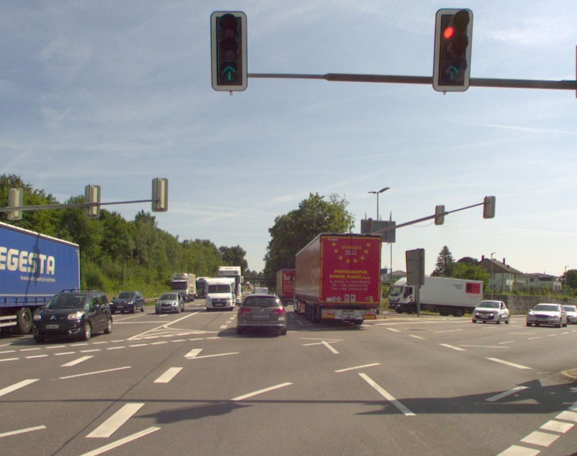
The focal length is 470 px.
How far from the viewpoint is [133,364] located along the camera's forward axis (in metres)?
9.33

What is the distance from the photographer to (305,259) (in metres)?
26.5

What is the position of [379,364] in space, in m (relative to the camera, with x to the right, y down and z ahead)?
(1.91, 2.84, 9.75)

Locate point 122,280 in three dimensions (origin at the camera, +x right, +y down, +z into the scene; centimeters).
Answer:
(-2405, 745, 6628)

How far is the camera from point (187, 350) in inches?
452

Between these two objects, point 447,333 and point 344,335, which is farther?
point 447,333

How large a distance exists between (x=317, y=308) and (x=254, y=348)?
9.92m

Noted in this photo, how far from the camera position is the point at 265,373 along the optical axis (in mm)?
8386

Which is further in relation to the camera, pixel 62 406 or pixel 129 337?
pixel 129 337

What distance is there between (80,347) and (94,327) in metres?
2.71

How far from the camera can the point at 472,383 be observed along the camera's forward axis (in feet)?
25.3

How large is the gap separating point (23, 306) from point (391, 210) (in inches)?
1984

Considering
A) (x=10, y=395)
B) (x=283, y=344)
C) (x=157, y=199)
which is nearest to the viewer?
(x=10, y=395)

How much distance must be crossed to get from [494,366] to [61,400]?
8379 millimetres

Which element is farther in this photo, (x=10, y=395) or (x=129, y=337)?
(x=129, y=337)

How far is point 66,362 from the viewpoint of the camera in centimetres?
974

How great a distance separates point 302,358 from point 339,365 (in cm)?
118

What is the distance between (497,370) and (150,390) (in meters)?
6.71

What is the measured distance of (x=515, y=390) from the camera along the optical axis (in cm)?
725

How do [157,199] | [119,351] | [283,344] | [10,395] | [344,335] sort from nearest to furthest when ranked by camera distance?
[10,395]
[119,351]
[283,344]
[344,335]
[157,199]

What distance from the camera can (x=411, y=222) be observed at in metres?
27.5

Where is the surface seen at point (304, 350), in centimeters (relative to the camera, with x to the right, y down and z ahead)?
(40, 315, 1200)

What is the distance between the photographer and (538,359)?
449 inches
